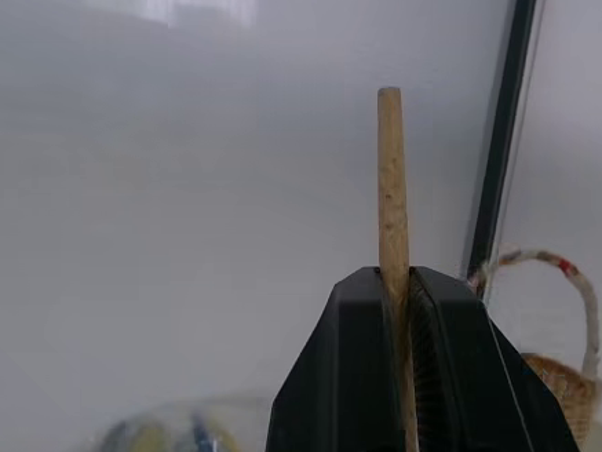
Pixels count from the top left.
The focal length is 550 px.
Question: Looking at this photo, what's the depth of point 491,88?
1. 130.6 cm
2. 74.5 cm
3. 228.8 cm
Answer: 2.

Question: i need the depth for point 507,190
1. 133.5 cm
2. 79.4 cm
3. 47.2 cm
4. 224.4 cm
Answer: 2.

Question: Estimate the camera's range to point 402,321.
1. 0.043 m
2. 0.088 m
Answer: 2.

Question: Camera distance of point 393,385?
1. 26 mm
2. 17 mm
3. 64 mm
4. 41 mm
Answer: 3.

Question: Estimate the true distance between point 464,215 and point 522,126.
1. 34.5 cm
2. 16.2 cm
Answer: 2.

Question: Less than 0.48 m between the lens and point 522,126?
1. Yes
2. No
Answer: 2.

